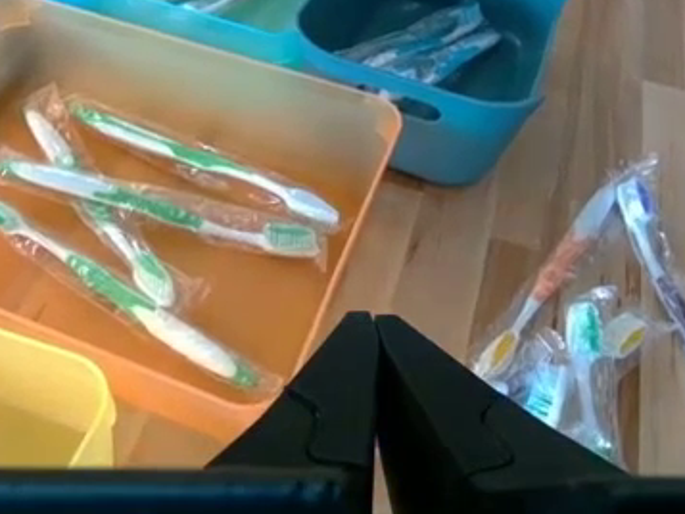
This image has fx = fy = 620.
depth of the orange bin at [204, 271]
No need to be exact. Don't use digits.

Thirty-three centimetres.

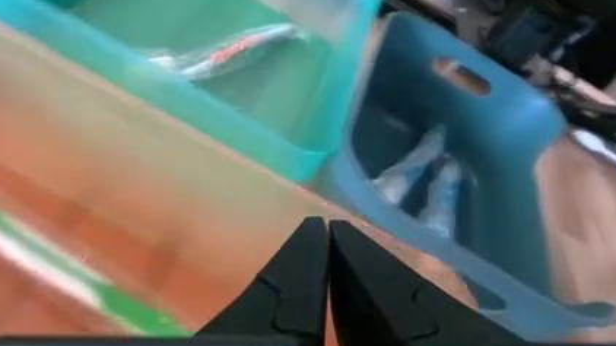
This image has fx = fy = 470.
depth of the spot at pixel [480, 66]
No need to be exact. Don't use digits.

Thirty-four centimetres.

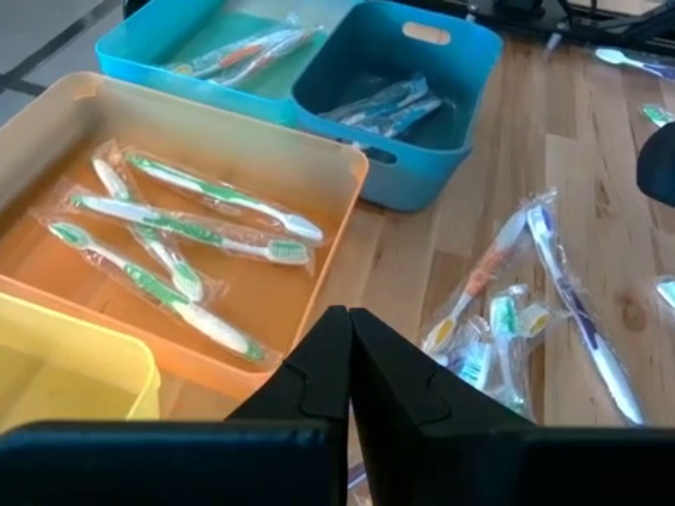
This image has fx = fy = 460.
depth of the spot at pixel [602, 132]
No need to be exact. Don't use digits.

Forty-nine centimetres.

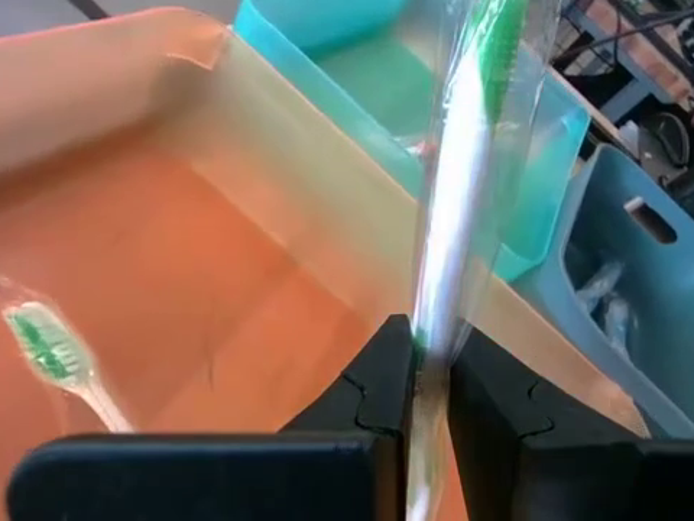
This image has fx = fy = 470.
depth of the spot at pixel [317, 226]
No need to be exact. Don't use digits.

Twenty-two centimetres.

